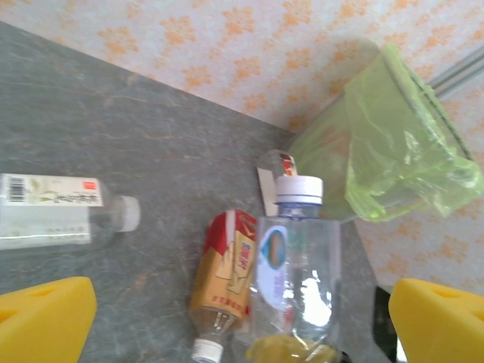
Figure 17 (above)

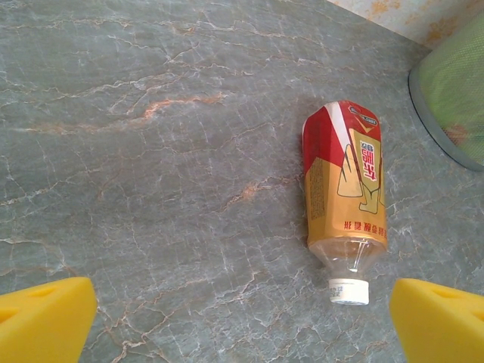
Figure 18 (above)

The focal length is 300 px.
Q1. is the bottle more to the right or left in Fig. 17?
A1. left

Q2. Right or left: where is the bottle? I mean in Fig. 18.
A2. right

